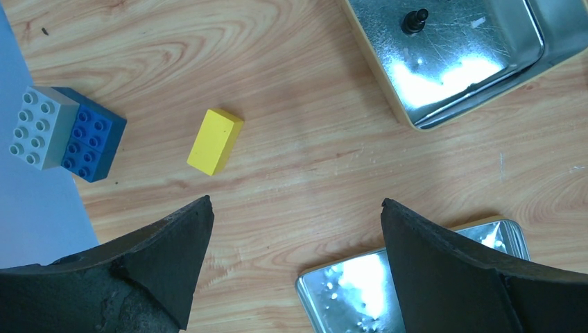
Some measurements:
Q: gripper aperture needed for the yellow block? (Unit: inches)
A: 1.2 in
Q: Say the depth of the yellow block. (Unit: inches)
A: 9.4 in
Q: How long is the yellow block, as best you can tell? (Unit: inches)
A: 2.1 in
